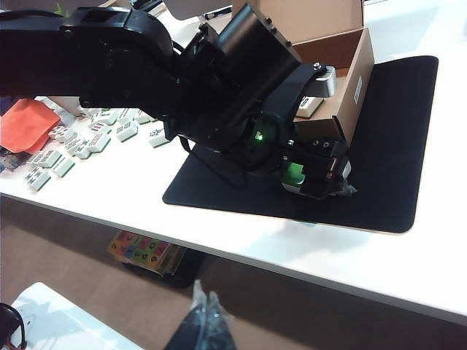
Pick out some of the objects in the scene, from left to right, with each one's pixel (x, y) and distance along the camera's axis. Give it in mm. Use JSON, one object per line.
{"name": "orange cloth", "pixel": [25, 126], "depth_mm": 907}
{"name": "box of colorful blocks", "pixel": [161, 257], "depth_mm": 1271}
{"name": "black mat", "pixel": [387, 151], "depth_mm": 393}

